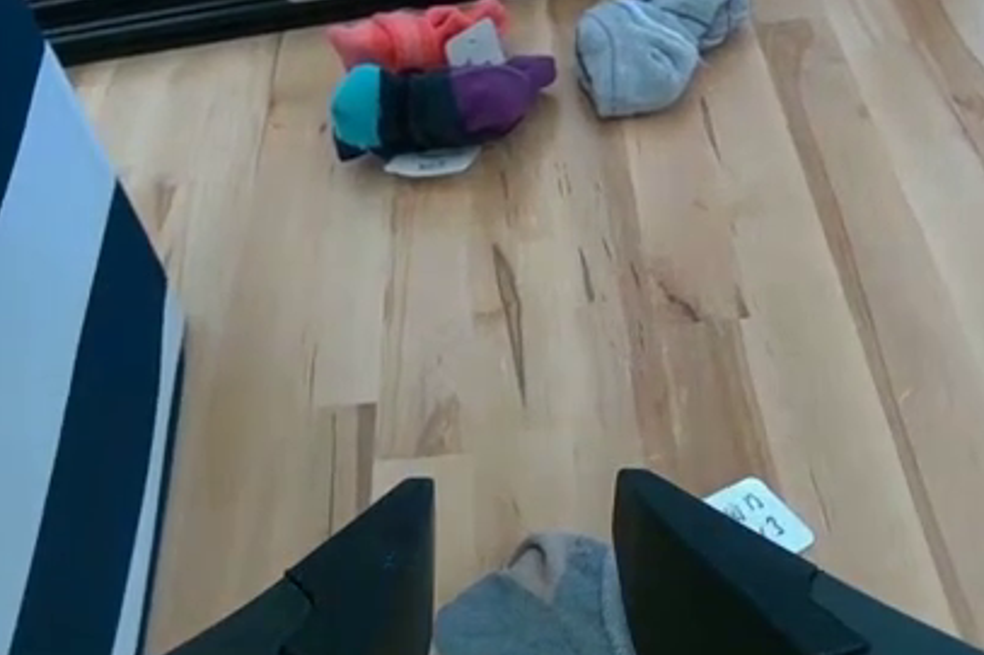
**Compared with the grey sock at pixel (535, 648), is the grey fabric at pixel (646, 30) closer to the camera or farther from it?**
Farther.

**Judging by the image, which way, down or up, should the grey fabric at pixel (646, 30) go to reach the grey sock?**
Down.

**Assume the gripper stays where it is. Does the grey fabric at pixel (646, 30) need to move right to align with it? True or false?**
False.

